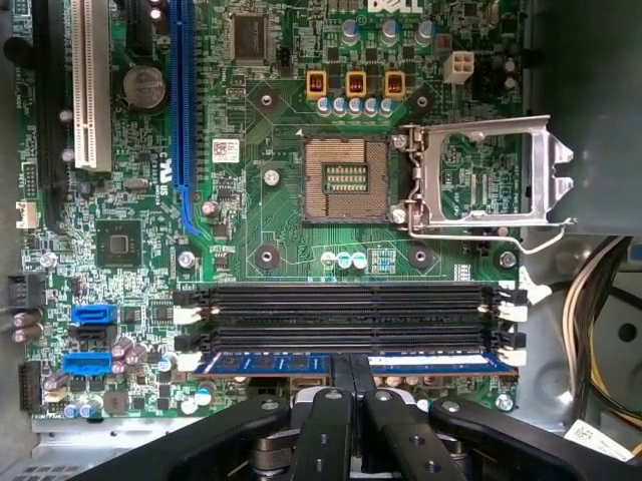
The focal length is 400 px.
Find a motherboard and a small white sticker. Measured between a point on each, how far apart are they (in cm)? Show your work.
Motherboard: pixel (222, 177), depth ~ 19.2 cm
Small white sticker: pixel (226, 149), depth ~ 19.0 cm
Gap in the image plane ~ 1.3 cm
Depth gap = 19.2 - 19.0 = 0.2 cm
Total distance = sqrt(gap in the image plane**2 + depth gap**2) = sqrt(1.3**2 + 0.2**2) = 1.3 cm
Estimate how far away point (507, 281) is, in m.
0.197
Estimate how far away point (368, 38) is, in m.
0.190
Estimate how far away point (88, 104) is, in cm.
17.4
